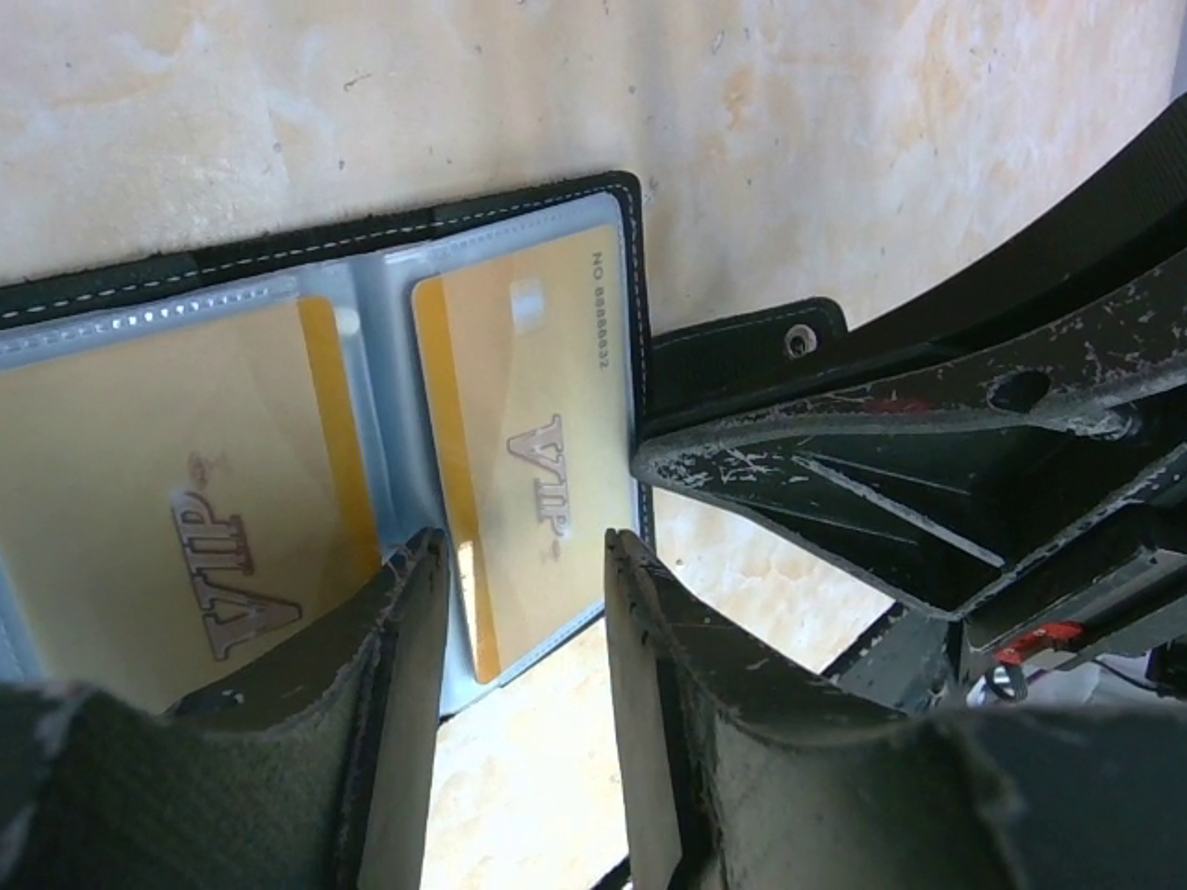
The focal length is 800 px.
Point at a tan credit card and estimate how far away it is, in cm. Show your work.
Pixel: (160, 449)
Opposite edges: (2, 559), (362, 470)
Size in the image = √((362 − 2)² + (559 − 470)²) = 371 px
Physical size ≈ 5.4 cm
Depth = focal length × physical size ÷ size in the image = 800 × 5.4 ÷ 371 = 11.6 cm
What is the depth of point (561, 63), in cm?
16.1
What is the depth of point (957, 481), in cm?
16.5
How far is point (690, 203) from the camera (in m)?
0.198
